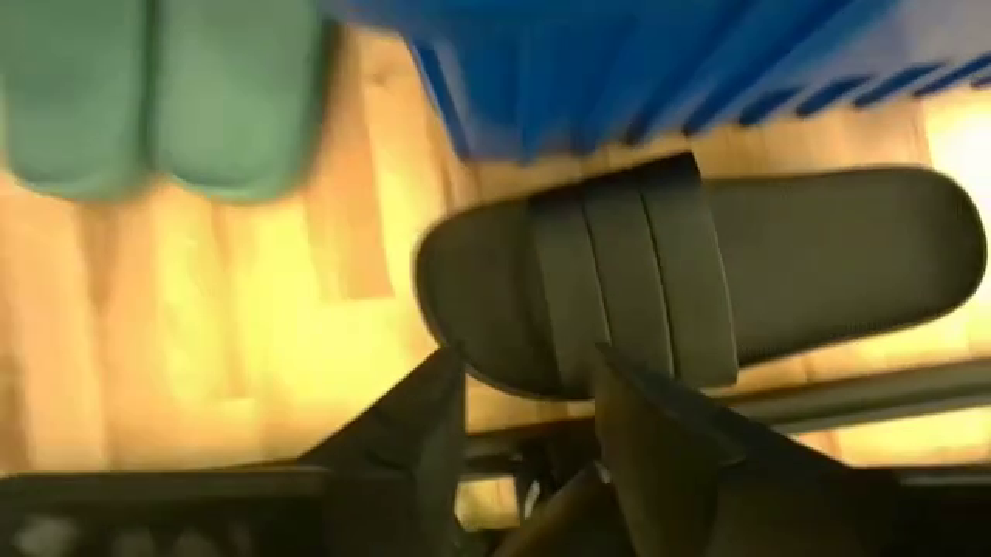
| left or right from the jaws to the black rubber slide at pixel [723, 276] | right |
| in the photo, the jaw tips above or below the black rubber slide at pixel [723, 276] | below |
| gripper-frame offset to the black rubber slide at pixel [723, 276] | right: 3.5 inches / down: 0.8 inches / forward: 4.3 inches |
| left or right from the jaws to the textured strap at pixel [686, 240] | right |
